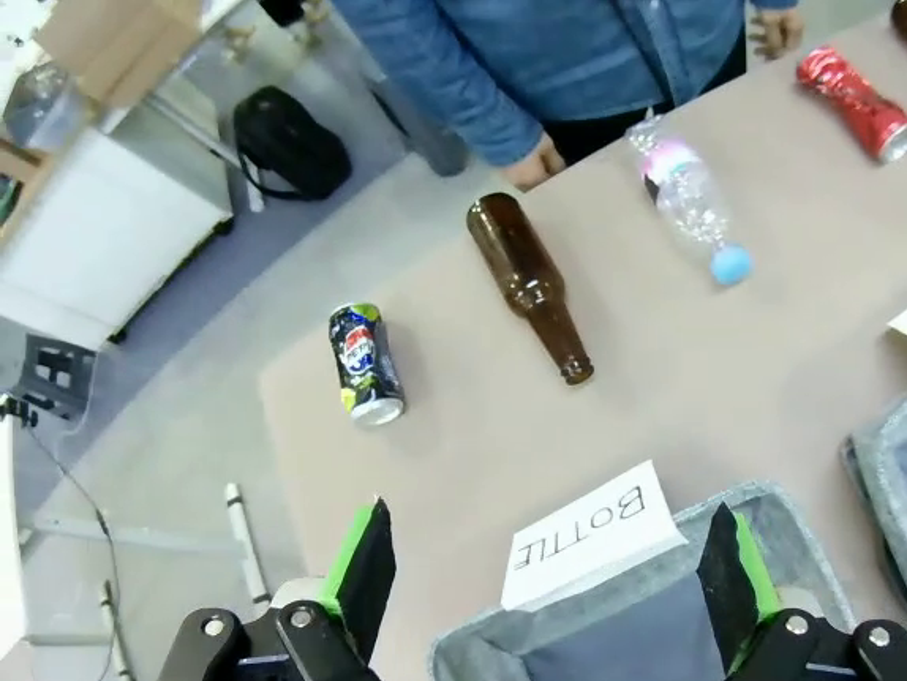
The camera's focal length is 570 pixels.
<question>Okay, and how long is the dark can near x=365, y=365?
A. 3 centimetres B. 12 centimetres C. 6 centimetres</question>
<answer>B</answer>
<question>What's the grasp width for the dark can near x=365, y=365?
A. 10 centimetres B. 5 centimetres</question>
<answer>B</answer>
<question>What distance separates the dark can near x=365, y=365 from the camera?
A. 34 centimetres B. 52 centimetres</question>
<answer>B</answer>
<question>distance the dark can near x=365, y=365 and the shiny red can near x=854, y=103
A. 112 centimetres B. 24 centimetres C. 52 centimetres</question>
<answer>C</answer>
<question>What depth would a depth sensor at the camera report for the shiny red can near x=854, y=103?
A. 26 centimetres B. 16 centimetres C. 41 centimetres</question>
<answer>C</answer>
